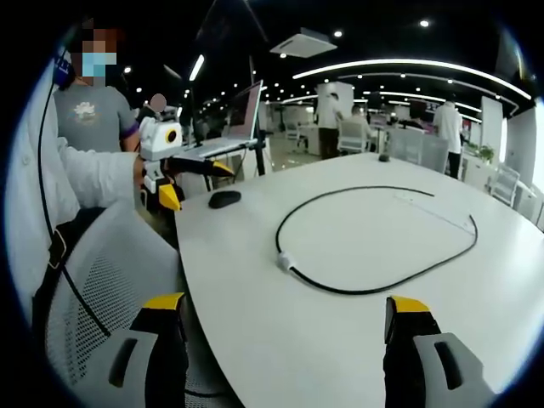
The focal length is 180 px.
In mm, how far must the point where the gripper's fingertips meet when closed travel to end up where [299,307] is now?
115

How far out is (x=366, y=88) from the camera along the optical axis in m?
4.241

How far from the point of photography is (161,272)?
252 millimetres

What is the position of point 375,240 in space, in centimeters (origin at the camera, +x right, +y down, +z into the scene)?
(18.9, 5.7, 31.7)

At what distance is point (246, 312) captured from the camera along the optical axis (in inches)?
8.43

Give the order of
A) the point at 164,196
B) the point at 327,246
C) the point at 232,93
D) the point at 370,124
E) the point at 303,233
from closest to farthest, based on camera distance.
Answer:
the point at 164,196, the point at 327,246, the point at 303,233, the point at 370,124, the point at 232,93

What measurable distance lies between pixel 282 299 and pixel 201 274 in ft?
0.488

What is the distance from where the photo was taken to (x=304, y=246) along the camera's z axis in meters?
0.329

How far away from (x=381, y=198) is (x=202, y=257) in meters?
0.492

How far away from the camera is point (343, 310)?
0.663ft

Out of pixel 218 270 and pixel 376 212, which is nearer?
pixel 218 270

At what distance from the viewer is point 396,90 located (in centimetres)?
379.3

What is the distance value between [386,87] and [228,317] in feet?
21.430

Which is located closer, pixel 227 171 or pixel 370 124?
pixel 227 171

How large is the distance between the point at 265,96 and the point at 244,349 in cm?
594.5

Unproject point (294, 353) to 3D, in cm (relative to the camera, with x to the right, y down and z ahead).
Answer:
(1.8, 16.0, 15.9)

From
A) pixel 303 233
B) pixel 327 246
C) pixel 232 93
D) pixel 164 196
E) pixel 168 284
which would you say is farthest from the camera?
pixel 232 93

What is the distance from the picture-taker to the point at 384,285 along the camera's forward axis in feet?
0.737

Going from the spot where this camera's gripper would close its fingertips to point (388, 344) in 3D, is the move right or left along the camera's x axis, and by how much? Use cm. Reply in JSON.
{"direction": "right", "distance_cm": 4.9}

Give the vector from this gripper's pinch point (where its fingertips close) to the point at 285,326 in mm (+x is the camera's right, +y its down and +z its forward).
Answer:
(4, 80, 66)

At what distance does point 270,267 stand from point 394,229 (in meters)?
0.282

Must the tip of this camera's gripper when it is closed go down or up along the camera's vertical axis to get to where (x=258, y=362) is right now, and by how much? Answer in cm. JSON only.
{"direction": "down", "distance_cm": 10.6}

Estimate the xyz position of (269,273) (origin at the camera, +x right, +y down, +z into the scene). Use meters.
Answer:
(-0.014, 0.098, 0.278)

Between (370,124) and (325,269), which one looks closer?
(325,269)

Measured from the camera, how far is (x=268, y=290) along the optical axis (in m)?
0.248

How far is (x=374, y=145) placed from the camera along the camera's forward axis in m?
3.141

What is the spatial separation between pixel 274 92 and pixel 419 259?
5.905 m
